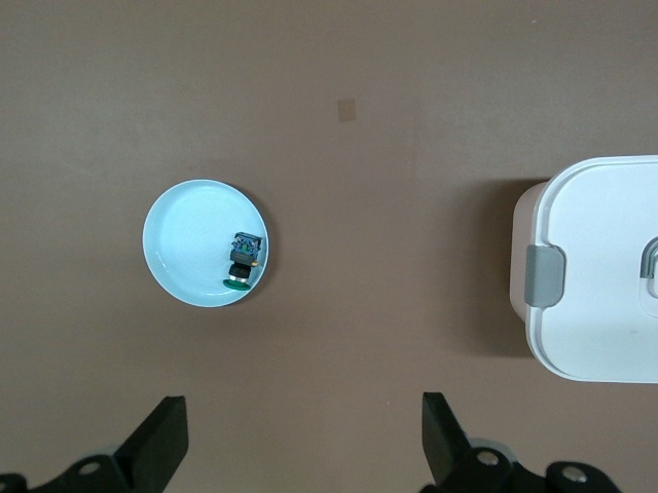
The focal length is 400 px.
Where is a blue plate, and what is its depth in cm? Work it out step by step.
Position in the image: (192, 223)
Edges: (205, 180), (205, 306)
Span in the image = 306 - 180 = 126 px
Actual span: about 18.4 cm
Depth = focal length * actual span / span in the image = 400 * 18.4 / 126 = 58.4 cm
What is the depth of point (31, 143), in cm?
58.6
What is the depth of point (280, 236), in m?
0.579
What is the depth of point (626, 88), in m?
0.512
